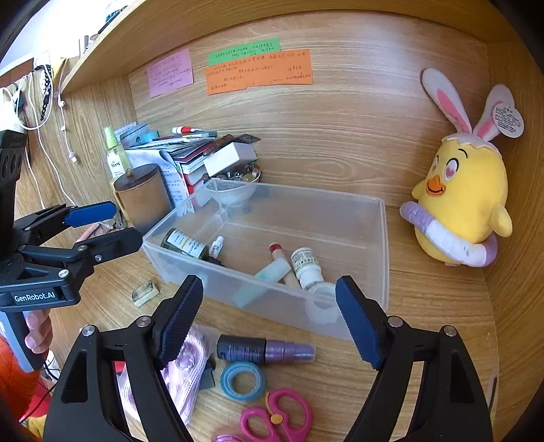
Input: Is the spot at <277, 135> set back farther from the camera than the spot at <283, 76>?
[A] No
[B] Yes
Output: B
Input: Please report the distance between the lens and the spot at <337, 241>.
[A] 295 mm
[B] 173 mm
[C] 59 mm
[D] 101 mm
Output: A
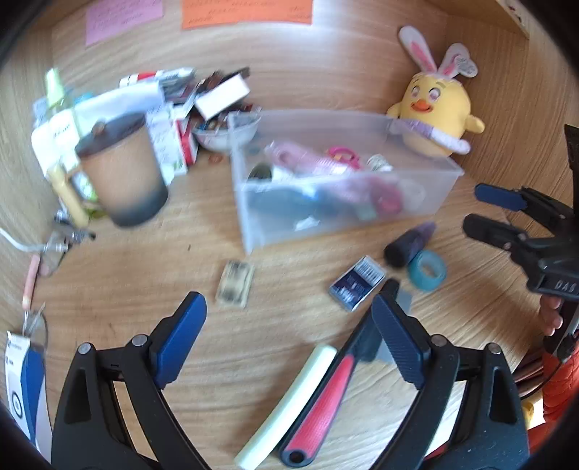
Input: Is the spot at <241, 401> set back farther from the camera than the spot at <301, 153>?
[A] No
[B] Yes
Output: A
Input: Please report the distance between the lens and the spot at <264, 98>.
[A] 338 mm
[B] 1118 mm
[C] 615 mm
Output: A
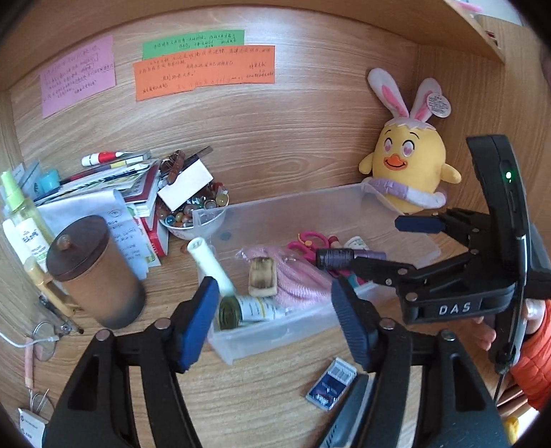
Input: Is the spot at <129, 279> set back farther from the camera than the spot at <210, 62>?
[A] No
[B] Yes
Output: A
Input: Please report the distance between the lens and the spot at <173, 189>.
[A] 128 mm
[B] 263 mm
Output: B
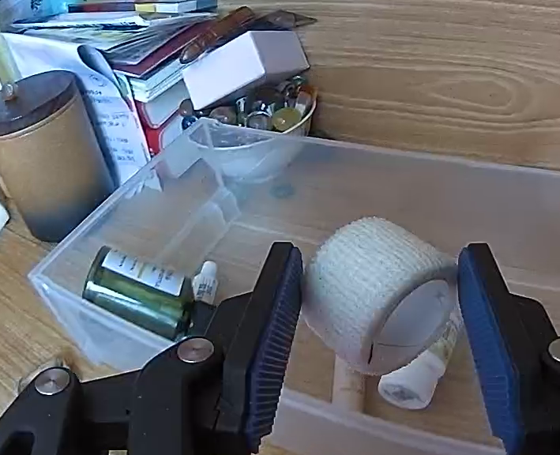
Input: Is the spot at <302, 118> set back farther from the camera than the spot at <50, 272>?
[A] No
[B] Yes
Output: B
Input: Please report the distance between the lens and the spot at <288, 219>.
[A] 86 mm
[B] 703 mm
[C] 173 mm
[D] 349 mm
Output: D
